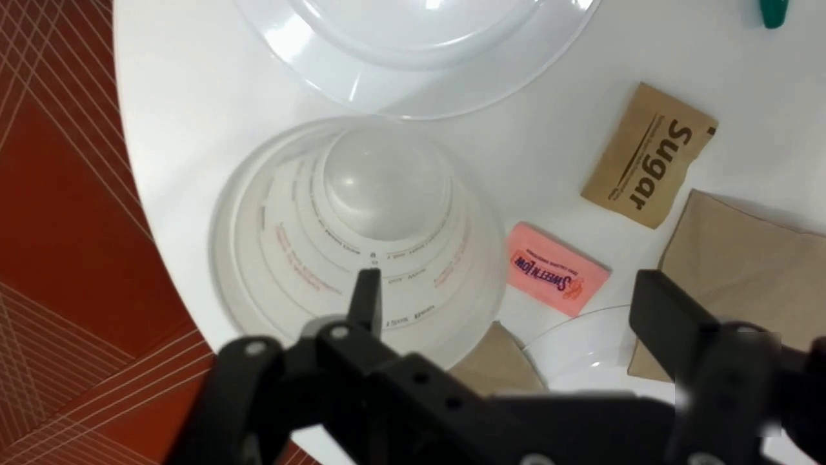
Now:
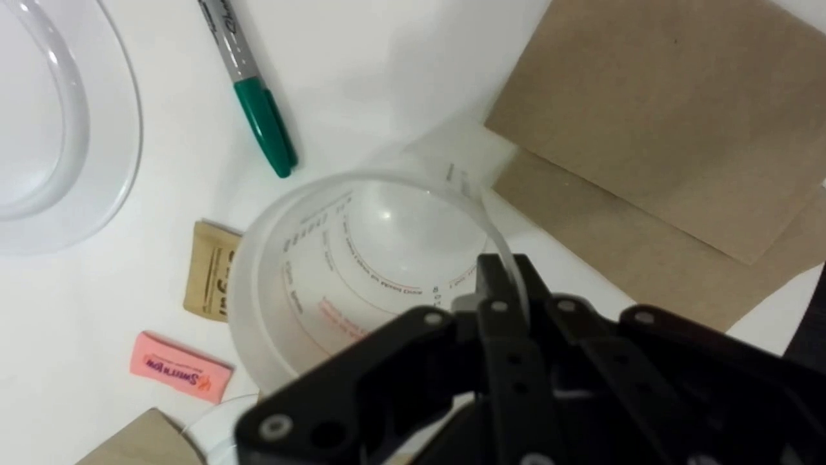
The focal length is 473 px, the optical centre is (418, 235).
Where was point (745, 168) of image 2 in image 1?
out of view
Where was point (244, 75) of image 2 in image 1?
out of view
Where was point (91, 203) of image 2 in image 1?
[528, 55]
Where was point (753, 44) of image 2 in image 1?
out of view
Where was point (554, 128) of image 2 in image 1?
out of view
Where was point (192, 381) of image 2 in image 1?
[561, 286]
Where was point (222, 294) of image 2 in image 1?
[644, 175]
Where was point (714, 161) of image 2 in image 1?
out of view
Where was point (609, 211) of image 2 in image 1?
out of view
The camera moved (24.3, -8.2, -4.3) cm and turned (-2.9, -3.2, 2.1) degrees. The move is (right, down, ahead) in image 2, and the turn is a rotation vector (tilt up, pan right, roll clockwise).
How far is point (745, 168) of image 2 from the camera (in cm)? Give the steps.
Same point in image 1: out of view, so can't triangulate
Depth ~ 23.8 cm
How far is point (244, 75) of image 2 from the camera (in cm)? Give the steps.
Same point in image 1: out of view, so can't triangulate
Depth ~ 22.5 cm
